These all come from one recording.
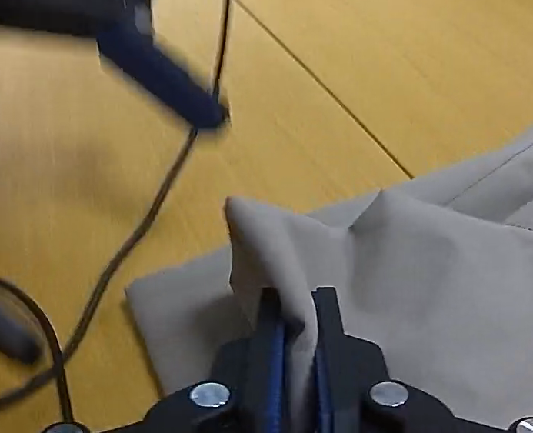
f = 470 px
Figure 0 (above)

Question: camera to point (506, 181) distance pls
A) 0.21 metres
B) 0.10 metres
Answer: A

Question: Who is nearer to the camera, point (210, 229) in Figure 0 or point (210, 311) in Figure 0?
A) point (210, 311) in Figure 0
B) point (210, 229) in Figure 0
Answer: A

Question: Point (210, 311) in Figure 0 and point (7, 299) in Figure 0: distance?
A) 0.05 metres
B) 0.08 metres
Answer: B

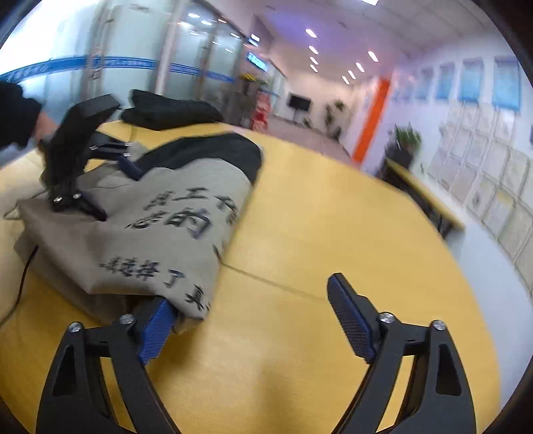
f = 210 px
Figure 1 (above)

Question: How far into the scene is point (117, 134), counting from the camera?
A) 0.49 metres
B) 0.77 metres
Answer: A

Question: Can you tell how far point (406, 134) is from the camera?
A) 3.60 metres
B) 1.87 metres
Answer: B

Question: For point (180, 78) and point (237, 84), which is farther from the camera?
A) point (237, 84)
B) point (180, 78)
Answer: A

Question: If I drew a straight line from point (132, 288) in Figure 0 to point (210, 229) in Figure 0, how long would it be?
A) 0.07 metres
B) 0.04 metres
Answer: B

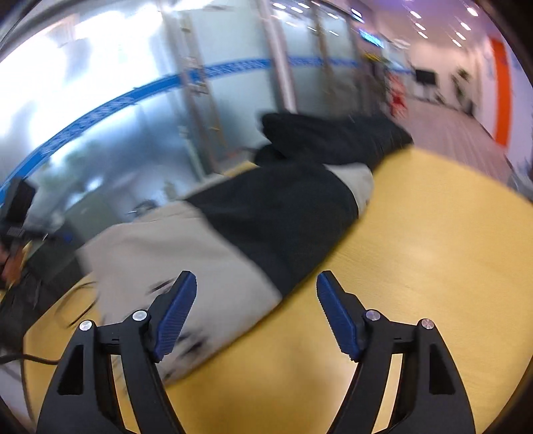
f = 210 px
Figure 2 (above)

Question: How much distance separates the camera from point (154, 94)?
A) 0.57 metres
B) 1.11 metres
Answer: B

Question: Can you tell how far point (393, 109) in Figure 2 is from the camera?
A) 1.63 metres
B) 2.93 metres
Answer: B

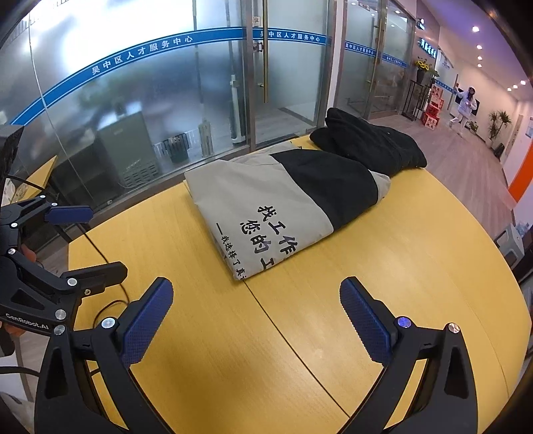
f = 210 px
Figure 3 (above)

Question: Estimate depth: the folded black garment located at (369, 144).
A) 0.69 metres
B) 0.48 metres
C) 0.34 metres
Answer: B

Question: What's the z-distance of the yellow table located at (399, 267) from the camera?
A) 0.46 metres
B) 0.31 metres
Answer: B

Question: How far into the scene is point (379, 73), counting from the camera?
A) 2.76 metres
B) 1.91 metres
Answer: B

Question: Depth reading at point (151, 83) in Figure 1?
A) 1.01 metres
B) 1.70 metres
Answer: B

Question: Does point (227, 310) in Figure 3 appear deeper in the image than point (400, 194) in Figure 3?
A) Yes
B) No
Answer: B

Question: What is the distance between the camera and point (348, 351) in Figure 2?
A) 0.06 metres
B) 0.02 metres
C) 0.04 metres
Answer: A

